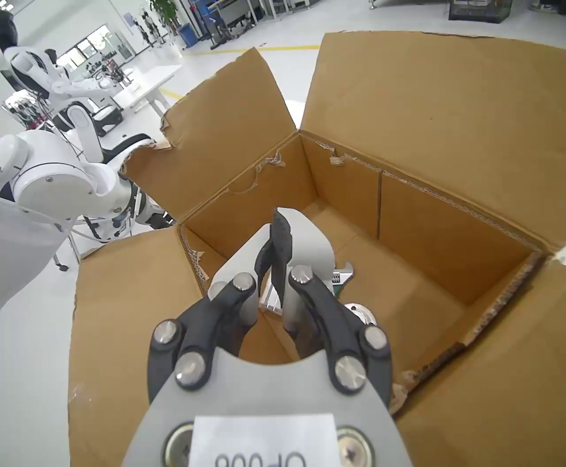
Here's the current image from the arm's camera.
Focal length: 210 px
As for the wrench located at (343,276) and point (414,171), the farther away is the wrench located at (343,276).
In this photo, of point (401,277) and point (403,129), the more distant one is point (401,277).
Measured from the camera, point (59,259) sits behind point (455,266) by 1.635 m.
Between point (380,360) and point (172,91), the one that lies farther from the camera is point (172,91).
